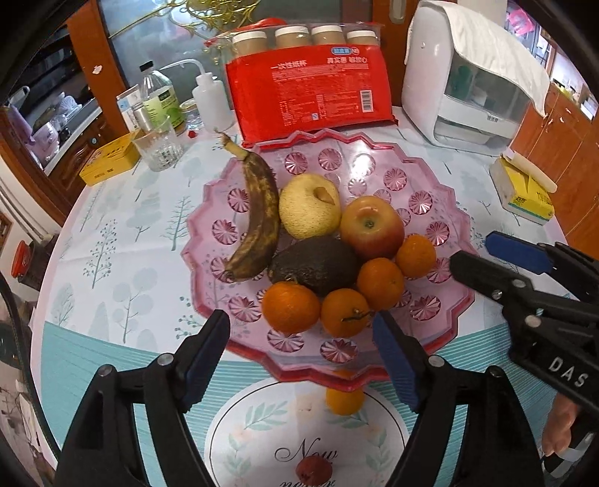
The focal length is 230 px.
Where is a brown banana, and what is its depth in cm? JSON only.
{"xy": [252, 256], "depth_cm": 19.7}
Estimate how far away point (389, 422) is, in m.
0.165
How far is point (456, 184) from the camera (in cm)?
30.3
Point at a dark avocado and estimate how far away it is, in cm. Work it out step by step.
Location: (323, 264)
Edges: (279, 253), (357, 275)
Size in the image = √((357 - 279)² + (275 - 253)²) = 81 px
Real size ≈ 7.2 cm
Depth = focal length · real size / size in the image = 230 · 7.2 / 81 = 20.4 cm
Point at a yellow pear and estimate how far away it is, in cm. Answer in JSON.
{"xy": [309, 202], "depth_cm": 21.2}
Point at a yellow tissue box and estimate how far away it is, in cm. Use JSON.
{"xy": [115, 158], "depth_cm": 35.2}
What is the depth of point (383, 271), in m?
0.184
